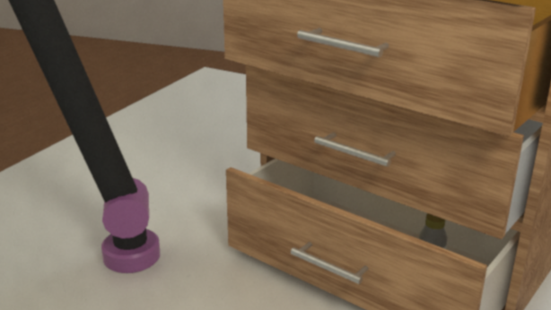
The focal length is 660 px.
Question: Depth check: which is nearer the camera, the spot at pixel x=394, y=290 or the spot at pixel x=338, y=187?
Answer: The spot at pixel x=394, y=290

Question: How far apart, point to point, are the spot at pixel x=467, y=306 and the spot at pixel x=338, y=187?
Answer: About 0.428 m

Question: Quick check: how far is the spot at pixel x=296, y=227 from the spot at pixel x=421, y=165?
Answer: About 0.226 m

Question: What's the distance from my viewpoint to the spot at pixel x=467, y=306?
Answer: About 0.849 m

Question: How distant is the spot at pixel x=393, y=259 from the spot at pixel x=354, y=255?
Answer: About 0.067 m

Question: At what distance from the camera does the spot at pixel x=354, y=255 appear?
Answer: About 0.946 m

